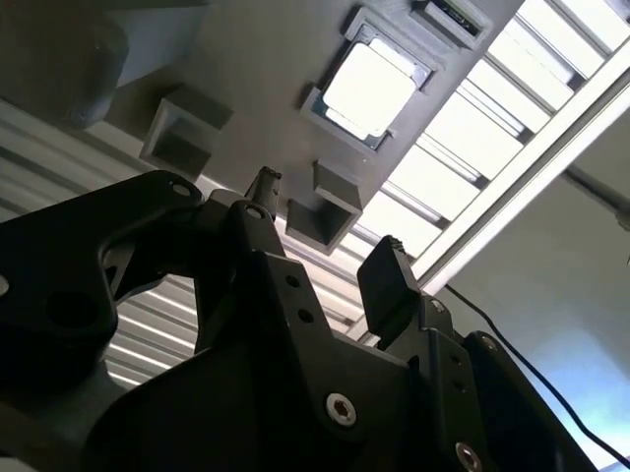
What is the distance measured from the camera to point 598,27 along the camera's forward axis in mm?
222

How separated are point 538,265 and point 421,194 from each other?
0.432 metres

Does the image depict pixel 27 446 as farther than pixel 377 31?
No

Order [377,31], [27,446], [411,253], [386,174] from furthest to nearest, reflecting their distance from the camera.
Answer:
1. [411,253]
2. [386,174]
3. [377,31]
4. [27,446]

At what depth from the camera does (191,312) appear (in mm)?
332

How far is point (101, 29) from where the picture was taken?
0.097 metres

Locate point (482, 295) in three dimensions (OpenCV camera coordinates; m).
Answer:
(0.273, 0.098, 0.629)

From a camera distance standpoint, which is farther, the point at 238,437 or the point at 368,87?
the point at 368,87

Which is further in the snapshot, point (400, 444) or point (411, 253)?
point (411, 253)

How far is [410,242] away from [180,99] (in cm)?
18.8

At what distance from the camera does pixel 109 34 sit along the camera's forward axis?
3.87 inches

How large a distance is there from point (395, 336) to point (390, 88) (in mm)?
150

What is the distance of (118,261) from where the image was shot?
8.4 centimetres

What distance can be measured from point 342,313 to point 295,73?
0.197m

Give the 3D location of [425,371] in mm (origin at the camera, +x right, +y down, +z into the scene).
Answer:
(25, 30, 86)

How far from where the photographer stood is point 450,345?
96mm

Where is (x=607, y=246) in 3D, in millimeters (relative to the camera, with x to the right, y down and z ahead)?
(451, 17, 592)

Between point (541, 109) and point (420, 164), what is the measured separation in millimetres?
82

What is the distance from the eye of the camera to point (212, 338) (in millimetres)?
90

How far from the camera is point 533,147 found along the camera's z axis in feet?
0.850

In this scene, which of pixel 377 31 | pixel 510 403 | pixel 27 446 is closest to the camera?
pixel 27 446

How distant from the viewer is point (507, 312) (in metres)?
0.650

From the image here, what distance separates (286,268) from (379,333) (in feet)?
0.178
